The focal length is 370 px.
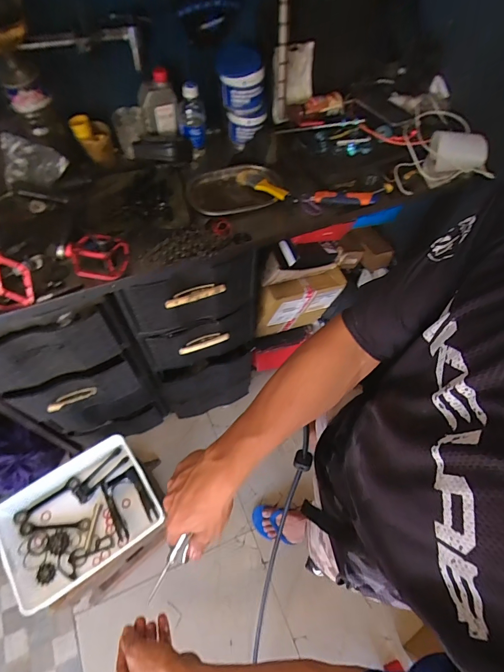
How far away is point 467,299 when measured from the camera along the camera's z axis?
27.2 centimetres

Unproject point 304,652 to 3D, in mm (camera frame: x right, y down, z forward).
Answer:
(156, 934, 1094)

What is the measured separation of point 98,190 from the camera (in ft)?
2.800

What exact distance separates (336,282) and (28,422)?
1014mm

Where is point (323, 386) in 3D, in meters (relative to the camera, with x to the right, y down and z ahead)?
(0.083, 0.059, 0.431)

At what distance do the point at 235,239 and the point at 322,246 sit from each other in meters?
0.406

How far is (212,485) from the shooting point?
0.424 metres

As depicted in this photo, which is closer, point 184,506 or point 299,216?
point 184,506

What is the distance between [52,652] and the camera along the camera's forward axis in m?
1.115

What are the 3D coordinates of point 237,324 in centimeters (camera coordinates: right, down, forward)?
(-4.1, -3.2, 106.8)

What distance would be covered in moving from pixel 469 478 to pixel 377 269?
47.67 inches

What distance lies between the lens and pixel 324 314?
1383 mm

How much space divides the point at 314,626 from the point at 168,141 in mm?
1434

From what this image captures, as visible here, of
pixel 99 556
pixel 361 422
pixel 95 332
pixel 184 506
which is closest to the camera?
pixel 184 506

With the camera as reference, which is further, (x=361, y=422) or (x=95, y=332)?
(x=95, y=332)

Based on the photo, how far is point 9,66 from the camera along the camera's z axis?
2.238ft

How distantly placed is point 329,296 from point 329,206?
1.432 ft

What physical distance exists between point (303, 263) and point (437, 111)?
1.613 feet

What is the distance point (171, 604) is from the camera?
1.197m

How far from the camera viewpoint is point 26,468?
4.152ft

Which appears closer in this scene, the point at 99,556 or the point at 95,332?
the point at 95,332

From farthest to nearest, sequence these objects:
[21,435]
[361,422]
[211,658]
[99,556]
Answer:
1. [21,435]
2. [211,658]
3. [99,556]
4. [361,422]

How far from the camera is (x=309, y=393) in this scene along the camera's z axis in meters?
0.430
